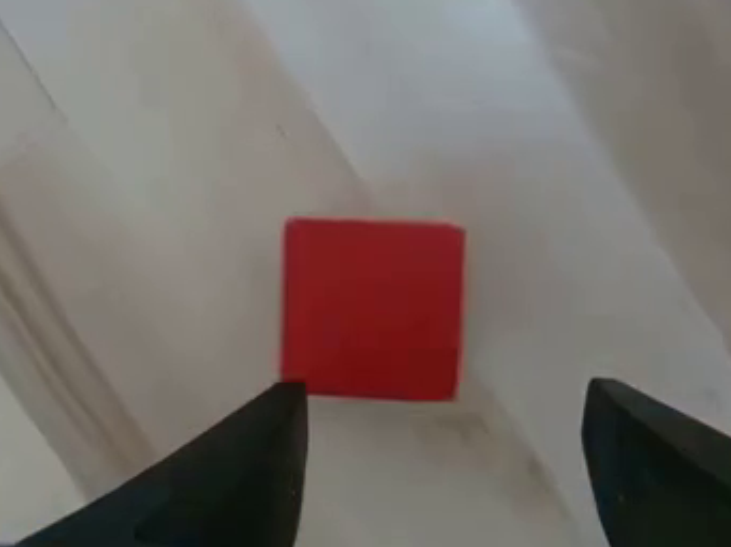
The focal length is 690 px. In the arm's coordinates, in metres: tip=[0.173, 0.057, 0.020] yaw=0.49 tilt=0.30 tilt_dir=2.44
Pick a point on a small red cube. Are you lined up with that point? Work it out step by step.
Small red cube: at (372, 310)
Where the gripper would land: (448, 403)
Gap right in the picture: about -0.012 m
Gap up in the picture: about 0.016 m
Picture right, in the arm's axes = (cos(yaw), sin(yaw)) = (cos(0.49), sin(0.49)) = (0.882, 0.471)
Picture up, in the arm's axes = (-sin(yaw), cos(yaw)) = (-0.471, 0.882)
Move = gap right * picture right + gap up * picture up = -0.012 * (0.882, 0.471) + 0.016 * (-0.471, 0.882) = (-0.018, 0.008) m
Target = tip + move = (0.173, 0.057) + (-0.018, 0.008) = (0.155, 0.065) m
Length of the move = sqrt((-0.018)^2 + 0.008^2) = 0.01970 m
Lined up (within 0.02 m)? 0.01970 < 0.02, so yes
